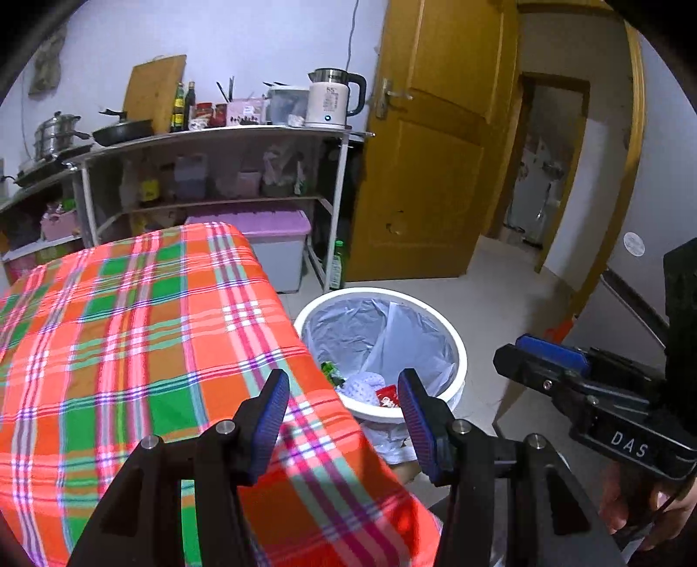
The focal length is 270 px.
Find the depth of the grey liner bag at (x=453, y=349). 36.8 cm.
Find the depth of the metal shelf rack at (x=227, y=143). 99.7 cm.
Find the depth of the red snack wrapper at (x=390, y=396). 41.2 cm.
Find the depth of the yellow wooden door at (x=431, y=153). 104.9 cm.
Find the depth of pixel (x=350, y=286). 133.3 cm.
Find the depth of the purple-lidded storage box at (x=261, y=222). 104.0 cm.
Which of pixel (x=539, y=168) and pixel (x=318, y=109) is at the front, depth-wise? Pixel (x=318, y=109).
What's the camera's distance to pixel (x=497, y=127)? The depth is 102.0 cm.
